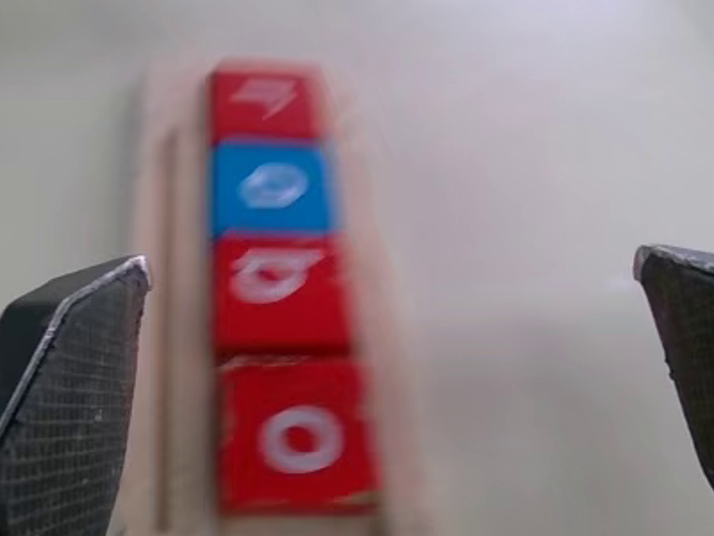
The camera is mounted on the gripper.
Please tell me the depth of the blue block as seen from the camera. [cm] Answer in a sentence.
In camera coordinates, the blue block has a depth of 18.7 cm.
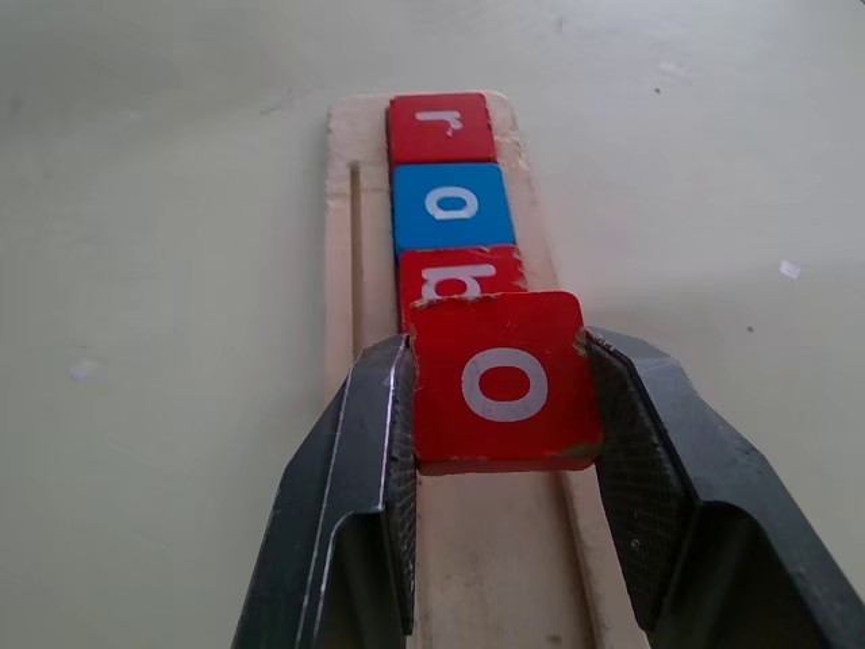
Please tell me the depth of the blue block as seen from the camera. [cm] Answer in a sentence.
In camera coordinates, the blue block has a depth of 14.8 cm.
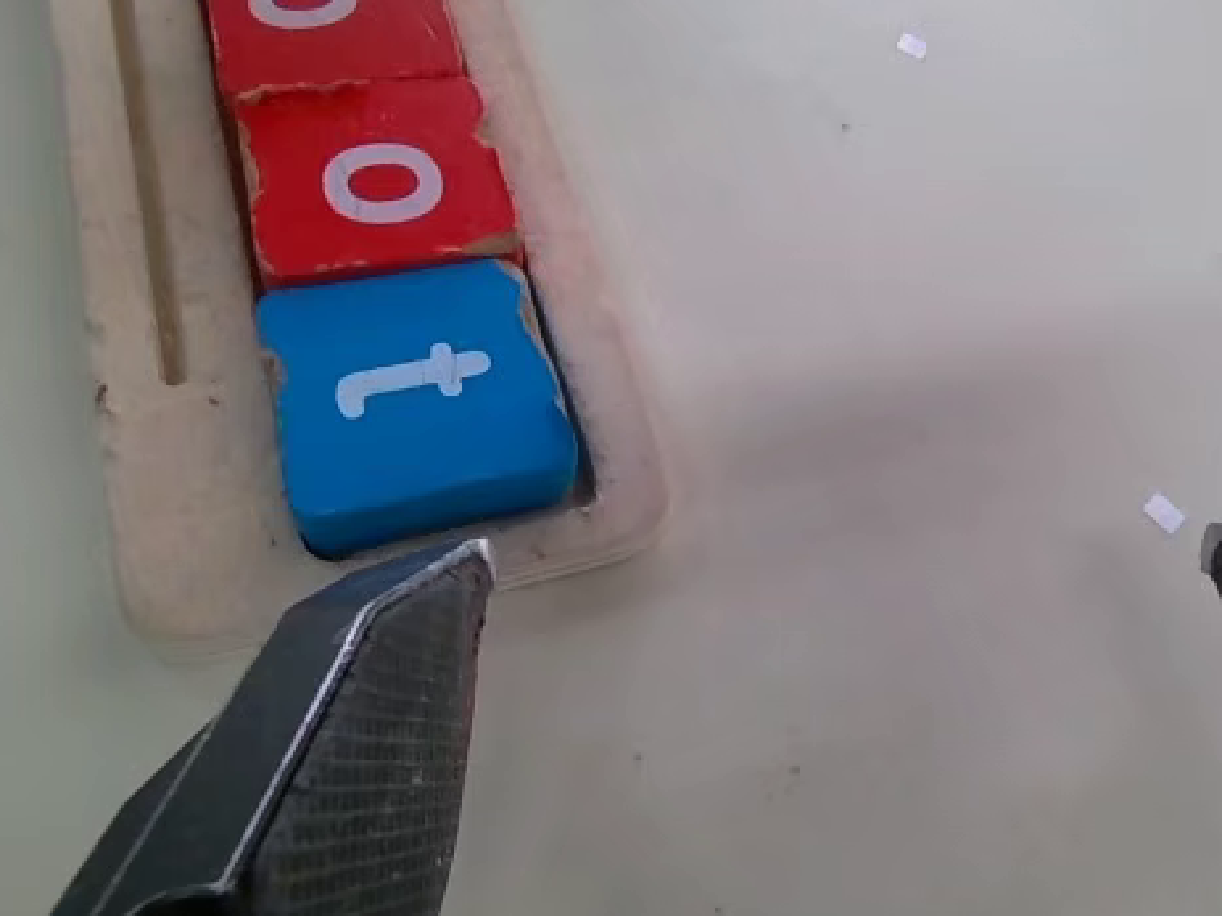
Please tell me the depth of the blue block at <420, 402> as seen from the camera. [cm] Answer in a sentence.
In camera coordinates, the blue block at <420, 402> has a depth of 12.0 cm.
